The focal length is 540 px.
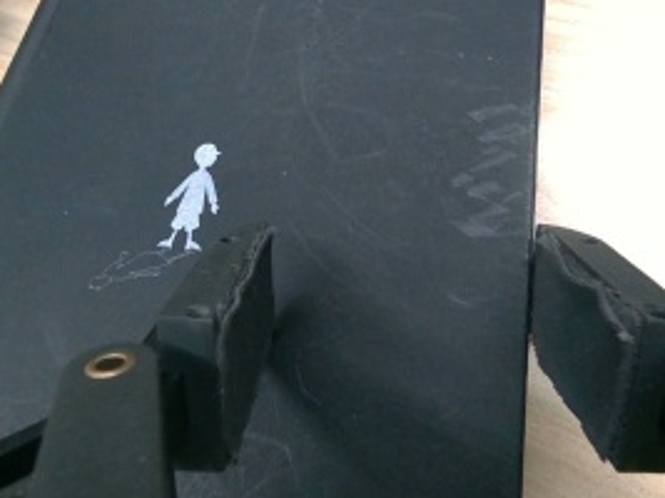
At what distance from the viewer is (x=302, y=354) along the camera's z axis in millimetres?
99

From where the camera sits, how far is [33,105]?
0.500ft

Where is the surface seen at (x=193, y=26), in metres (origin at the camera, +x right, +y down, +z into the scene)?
(-0.038, -0.062, 0.149)

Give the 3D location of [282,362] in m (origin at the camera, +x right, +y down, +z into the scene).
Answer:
(-0.009, 0.020, 0.099)

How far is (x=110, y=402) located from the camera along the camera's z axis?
0.194ft

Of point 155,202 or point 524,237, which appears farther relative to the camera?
point 155,202

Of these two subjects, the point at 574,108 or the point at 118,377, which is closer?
the point at 118,377

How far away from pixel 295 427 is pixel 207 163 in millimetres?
63

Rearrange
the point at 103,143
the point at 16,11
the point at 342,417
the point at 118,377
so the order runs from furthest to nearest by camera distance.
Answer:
the point at 16,11, the point at 103,143, the point at 342,417, the point at 118,377

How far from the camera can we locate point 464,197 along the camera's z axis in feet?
0.334

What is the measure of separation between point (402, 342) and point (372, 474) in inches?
0.87

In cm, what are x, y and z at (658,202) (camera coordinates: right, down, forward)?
(8.6, -1.2, 13.8)

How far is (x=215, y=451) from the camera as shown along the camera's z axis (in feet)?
0.234

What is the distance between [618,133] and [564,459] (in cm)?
8.8

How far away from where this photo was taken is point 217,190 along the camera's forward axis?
0.397 ft

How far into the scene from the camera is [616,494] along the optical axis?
0.118 metres

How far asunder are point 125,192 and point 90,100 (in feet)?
0.120

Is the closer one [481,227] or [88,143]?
[481,227]

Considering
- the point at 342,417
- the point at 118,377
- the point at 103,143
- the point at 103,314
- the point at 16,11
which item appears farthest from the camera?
the point at 16,11

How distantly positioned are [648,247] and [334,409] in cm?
9.4

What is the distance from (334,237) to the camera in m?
0.106

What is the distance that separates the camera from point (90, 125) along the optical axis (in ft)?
0.467

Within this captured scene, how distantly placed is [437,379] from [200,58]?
103 millimetres
